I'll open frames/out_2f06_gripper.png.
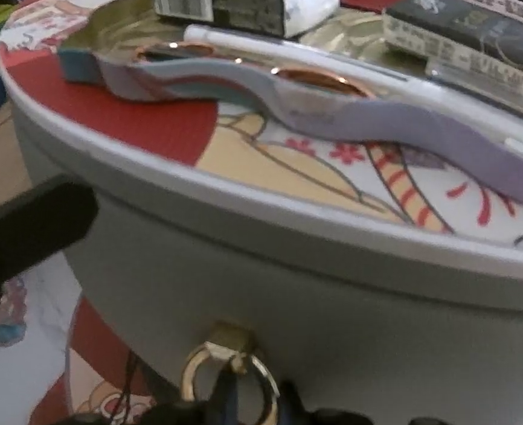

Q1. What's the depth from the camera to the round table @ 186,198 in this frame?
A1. 4.4 inches.

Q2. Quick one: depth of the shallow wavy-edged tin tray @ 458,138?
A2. 4.2 inches.

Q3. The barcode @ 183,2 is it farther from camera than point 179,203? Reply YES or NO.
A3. YES.

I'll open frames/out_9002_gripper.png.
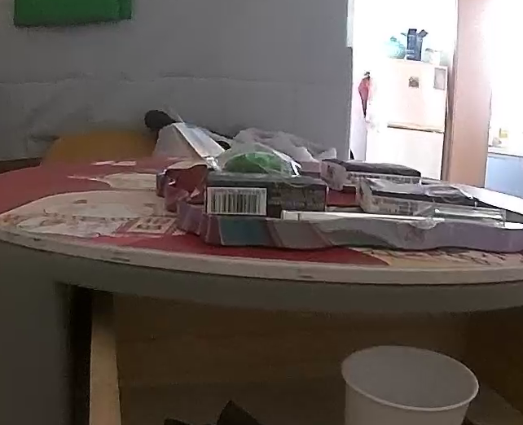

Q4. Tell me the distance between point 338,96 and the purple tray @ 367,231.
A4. 67.6 inches.

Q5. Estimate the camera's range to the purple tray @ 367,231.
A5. 10.7 inches.

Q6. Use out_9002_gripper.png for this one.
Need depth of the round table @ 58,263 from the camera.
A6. 10.5 inches.

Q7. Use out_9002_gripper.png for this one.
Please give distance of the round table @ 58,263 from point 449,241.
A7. 7.2 inches.

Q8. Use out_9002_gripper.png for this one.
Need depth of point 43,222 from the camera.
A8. 11.6 inches.

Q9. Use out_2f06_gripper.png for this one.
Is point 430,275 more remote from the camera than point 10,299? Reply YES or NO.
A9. NO.

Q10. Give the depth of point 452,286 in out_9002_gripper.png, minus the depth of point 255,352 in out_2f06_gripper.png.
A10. 4.8 inches.

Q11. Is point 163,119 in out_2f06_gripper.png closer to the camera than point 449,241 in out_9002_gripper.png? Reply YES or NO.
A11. YES.

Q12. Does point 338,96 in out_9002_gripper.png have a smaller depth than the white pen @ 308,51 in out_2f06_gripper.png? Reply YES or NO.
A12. NO.

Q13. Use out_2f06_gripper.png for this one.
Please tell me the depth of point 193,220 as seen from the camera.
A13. 4.5 inches.

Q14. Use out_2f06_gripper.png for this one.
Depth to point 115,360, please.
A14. 17.8 inches.

